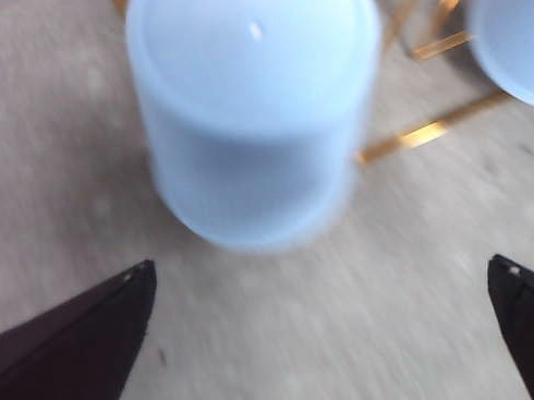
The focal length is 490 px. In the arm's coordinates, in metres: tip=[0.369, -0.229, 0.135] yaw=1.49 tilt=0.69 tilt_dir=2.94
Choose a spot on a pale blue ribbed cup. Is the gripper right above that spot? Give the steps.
Pale blue ribbed cup: pixel (253, 28)
Spot straight below the gripper: (299, 305)
Gap right in the picture ≈ -0.019 m
Gap up in the picture ≈ 0.051 m
Picture right, in the arm's axes = (cos(yaw), sin(yaw)) = (cos(1.49), sin(1.49)) = (0.081, 0.997)
Picture up, in the arm's axes = (-sin(yaw), cos(yaw)) = (-0.997, 0.081)
Move = gap right * picture right + gap up * picture up = -0.019 * (0.081, 0.997) + 0.051 * (-0.997, 0.081) = (-0.052, -0.015) m
Target = tip + move = (0.369, -0.229) + (-0.052, -0.015) = (0.317, -0.244) m
Distance to move = sqrt((-0.052)^2 + (-0.015)^2) = 0.054 m
Lined up (within 0.02 m)? 0.054 >= 0.02, so no
